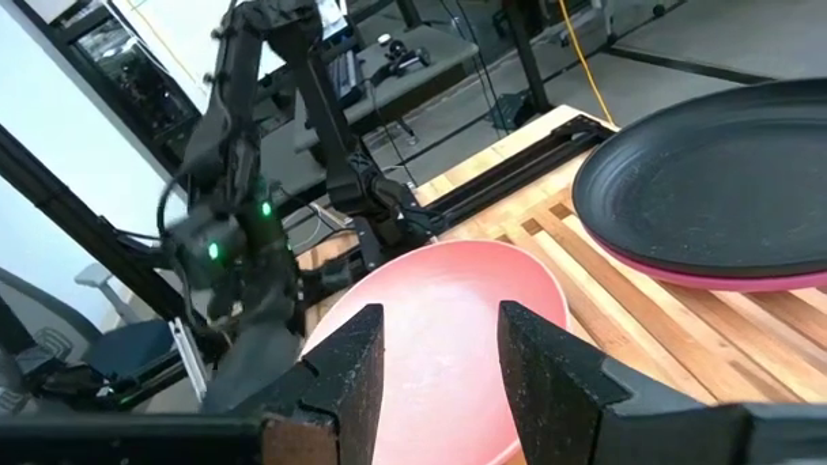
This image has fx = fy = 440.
**Question:** To get the tool pointing straight at the pink plate seen at (448, 441), which way do I go and by how much? Answer in a sentence.
**Answer:** The move is 0.017m right and 0.148m down.

**Question:** Should the end effector go left or right so it's aligned with the dark plate seen at (701, 185)? Tell me briefly.
**Answer:** Going by the photo, right.

**Question:** Approach-axis distance from fingertips to the dark plate seen at (701, 185), please. Tell me briefly.
**Answer:** 0.193m ahead.

**Question:** So how far away from us is the pink plate seen at (448, 441) in this picture? Answer in a sentence.
**Answer:** I'd estimate 0.265m.

